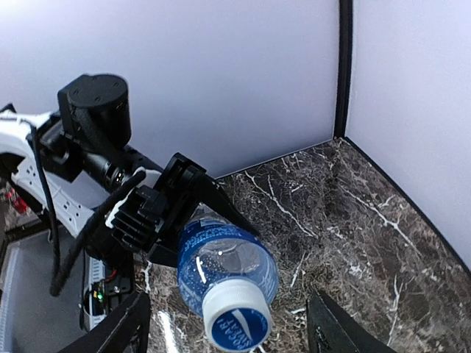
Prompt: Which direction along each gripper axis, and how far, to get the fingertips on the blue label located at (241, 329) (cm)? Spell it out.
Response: right by zero centimetres, down by one centimetre, back by one centimetre

